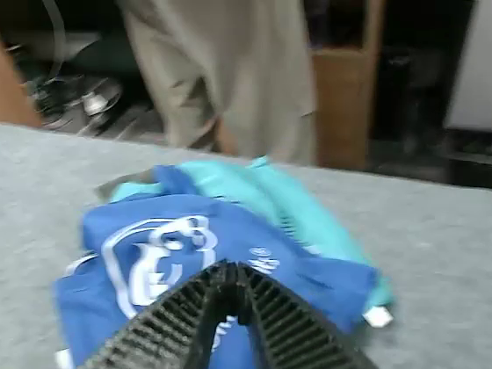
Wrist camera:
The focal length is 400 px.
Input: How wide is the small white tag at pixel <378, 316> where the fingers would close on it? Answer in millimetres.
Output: A grasp on the small white tag at pixel <378, 316> requires a jaw opening of about 20 millimetres.
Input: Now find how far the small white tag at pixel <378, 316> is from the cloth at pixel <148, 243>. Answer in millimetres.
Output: distance from the cloth at pixel <148, 243> to the small white tag at pixel <378, 316> is roughly 222 millimetres
